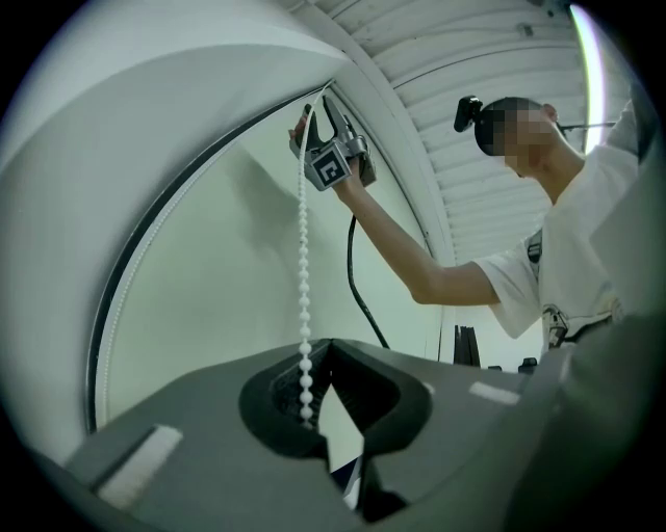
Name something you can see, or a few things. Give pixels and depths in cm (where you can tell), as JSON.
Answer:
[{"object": "white beaded pull chain", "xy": [305, 271]}, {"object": "pale green fabric roller blind", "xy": [230, 271], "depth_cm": 20.7}]

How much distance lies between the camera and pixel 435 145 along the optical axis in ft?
3.234

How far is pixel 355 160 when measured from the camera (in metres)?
0.262

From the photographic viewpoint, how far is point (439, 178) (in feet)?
4.010

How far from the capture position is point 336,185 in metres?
0.271

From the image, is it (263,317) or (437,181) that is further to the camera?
(437,181)

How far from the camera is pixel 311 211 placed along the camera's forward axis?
1.109 ft

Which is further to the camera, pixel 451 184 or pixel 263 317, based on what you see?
pixel 451 184

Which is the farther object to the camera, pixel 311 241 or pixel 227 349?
pixel 311 241

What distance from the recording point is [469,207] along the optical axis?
1350 millimetres

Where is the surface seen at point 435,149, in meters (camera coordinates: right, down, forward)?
(0.899, -0.986, 1.009)

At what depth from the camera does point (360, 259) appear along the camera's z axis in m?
0.454

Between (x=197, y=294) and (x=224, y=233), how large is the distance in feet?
0.316

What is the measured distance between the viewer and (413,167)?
1.031 meters

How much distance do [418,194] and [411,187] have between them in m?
0.112

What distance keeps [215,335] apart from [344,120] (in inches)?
16.05

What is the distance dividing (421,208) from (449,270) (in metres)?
1.316

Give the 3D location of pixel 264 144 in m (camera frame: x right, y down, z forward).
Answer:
(-0.137, -0.253, 0.271)
